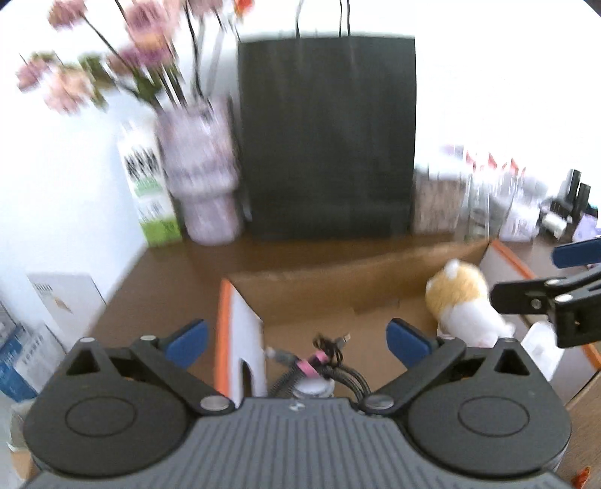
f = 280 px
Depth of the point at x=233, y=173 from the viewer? ~0.426m
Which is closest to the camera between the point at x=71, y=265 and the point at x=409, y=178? the point at x=409, y=178
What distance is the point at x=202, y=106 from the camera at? ~0.342m
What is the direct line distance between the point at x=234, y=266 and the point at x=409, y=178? ~0.300m
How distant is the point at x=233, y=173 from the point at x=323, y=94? ~0.185m
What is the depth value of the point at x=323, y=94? ~0.347m
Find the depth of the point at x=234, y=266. ~0.418m
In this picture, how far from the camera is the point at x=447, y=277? ~0.247m
